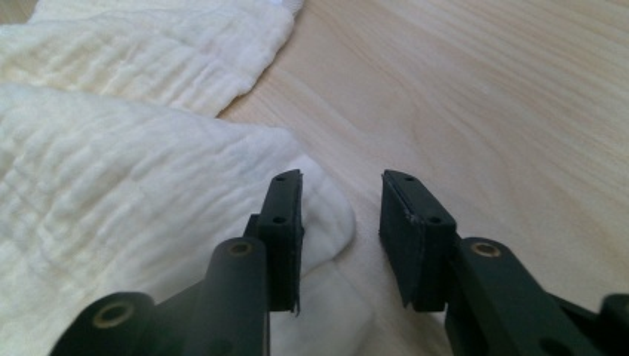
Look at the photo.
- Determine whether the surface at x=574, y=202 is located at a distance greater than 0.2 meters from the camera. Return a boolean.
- false
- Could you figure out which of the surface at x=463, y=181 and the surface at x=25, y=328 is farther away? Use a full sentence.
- Depth comparison of the surface at x=463, y=181 and the surface at x=25, y=328: the farther is the surface at x=463, y=181.
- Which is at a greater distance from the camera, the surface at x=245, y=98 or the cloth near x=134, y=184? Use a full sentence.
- Between the surface at x=245, y=98 and the cloth near x=134, y=184, the more distant from the lens is the surface at x=245, y=98.
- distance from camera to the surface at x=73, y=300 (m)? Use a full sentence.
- The camera is separated from the surface at x=73, y=300 by 0.085 meters.
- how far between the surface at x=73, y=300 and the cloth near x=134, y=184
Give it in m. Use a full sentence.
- The surface at x=73, y=300 and the cloth near x=134, y=184 sit about 0.034 meters from each other.
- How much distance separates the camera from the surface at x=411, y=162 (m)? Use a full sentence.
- Seen from the camera, the surface at x=411, y=162 lies at a depth of 0.122 meters.
